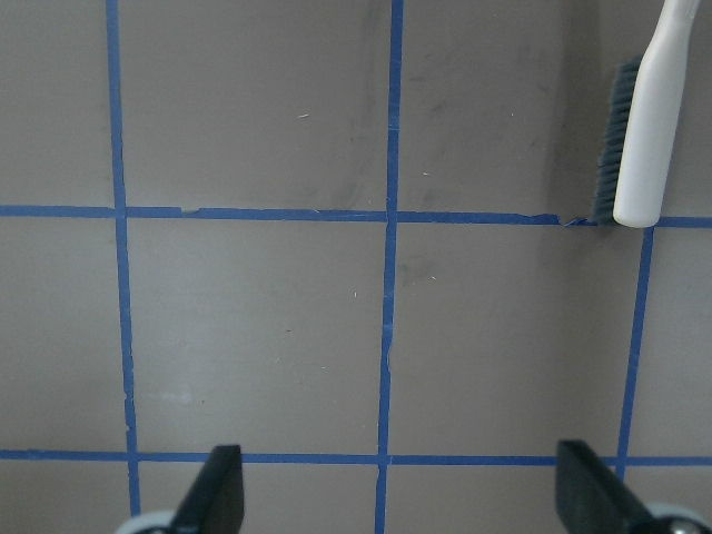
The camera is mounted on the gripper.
Need depth of the surface at (x=59, y=477) from the camera. -> 51.2 cm.
Need depth of the surface at (x=368, y=138) from the camera. -> 45.8 cm.
Need depth of the surface at (x=543, y=511) from the camera. -> 52.3 cm.
Need depth of the surface at (x=544, y=251) from the camera. -> 47.7 cm.
